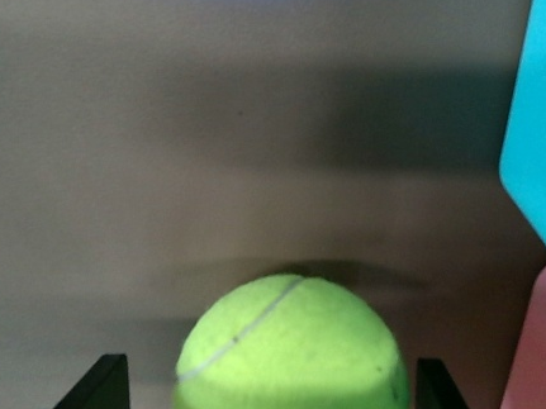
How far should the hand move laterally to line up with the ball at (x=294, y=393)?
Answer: From here, 0.7 centimetres right.
